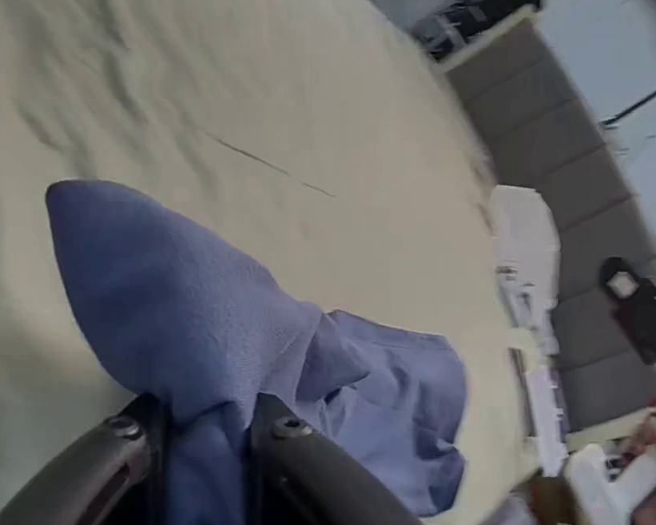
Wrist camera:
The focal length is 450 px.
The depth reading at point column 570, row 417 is one hundred centimetres.
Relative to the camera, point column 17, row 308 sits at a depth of nineteen centimetres.
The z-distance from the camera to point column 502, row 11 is three hundred seventy-four centimetres.
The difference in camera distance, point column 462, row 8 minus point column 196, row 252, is three hundred fifty-four centimetres.
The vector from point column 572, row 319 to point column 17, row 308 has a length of one hundred sixteen centimetres.
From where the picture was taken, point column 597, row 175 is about one hundred six centimetres away.
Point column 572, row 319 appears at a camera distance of one hundred five centimetres.
